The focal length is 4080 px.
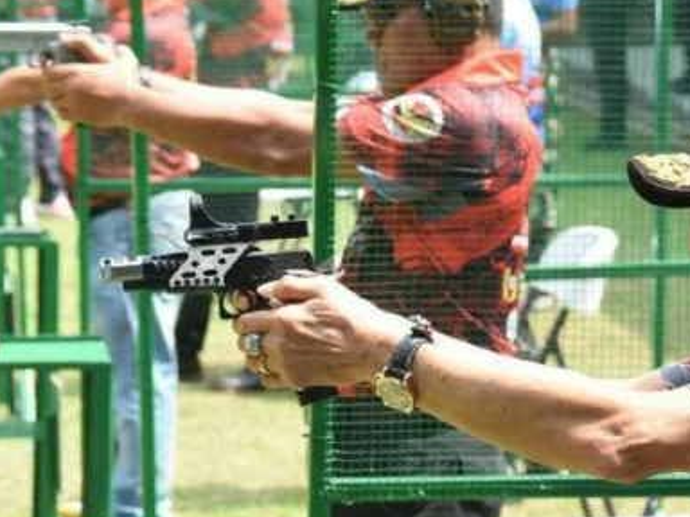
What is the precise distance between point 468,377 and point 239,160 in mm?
3996

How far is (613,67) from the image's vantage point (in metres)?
11.5

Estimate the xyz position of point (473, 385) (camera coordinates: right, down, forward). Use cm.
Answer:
(18, 17, 561)

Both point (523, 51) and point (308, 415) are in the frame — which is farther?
point (523, 51)

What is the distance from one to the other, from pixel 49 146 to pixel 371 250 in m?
23.1

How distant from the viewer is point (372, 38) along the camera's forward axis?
28.5ft

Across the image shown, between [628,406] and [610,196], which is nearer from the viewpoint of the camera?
[628,406]

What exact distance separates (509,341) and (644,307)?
264 centimetres

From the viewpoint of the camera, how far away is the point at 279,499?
16.6 metres

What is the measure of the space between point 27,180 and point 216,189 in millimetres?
15957

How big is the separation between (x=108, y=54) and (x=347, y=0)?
6.39ft

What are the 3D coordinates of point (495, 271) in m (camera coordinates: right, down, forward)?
(0.32, 0.03, 8.61)

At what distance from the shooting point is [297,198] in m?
13.2

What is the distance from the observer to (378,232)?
828 centimetres

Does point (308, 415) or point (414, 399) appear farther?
point (308, 415)

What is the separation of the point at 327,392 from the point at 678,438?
121cm

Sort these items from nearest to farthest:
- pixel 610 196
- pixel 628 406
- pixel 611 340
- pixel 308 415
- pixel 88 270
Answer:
1. pixel 628 406
2. pixel 308 415
3. pixel 611 340
4. pixel 610 196
5. pixel 88 270

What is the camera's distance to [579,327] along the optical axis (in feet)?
32.3

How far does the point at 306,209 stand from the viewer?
13473 mm

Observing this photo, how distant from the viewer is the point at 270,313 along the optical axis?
239 inches

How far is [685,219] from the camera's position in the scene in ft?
43.8

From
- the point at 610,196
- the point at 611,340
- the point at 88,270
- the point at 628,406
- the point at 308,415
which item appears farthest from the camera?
the point at 88,270

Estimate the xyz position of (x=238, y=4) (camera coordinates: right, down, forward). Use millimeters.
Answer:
(-357, -850, 13650)
